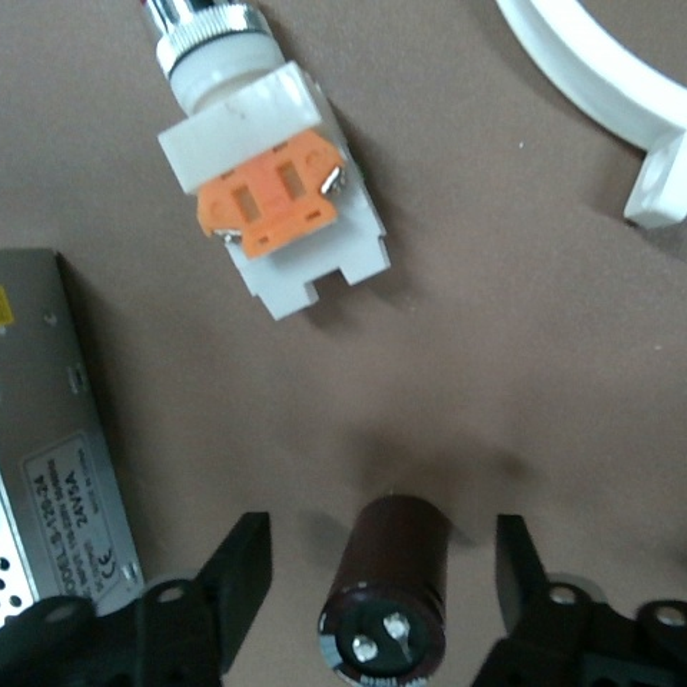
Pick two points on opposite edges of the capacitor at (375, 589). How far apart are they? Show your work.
Real span ≈ 2.7 cm
Endpoints: (331, 588), (445, 592)
Span in the image = √((445 − 331)² + (592 − 588)²) = 114 px
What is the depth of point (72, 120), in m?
0.151
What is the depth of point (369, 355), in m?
0.157
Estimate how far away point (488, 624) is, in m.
0.172
